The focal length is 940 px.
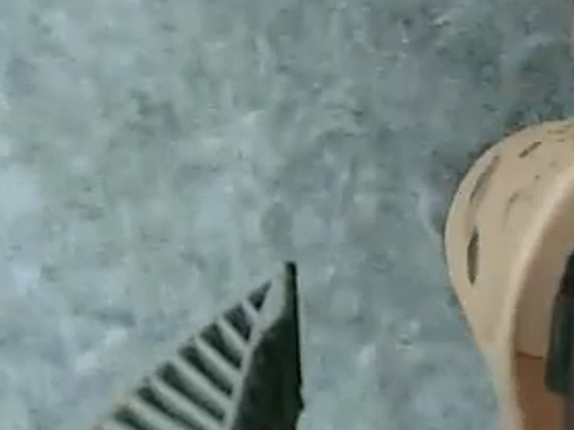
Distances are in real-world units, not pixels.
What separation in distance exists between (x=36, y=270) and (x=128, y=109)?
0.131 ft

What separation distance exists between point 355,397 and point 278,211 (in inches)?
1.74

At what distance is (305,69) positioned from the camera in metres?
0.20

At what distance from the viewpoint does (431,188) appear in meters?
0.20

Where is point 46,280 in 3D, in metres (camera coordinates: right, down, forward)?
(-0.051, 0.014, 0.213)

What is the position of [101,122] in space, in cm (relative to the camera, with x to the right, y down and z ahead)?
(-4.0, -2.0, 21.0)

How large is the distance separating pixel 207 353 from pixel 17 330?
11.1 cm

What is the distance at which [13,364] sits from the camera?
0.21 metres

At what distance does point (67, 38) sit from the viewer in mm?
209

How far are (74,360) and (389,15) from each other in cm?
10.1

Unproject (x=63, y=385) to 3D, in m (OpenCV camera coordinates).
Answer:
(-0.048, 0.037, 0.214)

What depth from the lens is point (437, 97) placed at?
0.661ft

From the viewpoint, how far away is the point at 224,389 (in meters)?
0.11

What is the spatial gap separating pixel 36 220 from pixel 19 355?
30 millimetres

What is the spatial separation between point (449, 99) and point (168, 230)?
0.222 ft

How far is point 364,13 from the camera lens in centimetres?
20.2

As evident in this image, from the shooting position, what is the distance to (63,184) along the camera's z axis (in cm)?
21.1

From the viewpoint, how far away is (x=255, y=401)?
0.358 ft
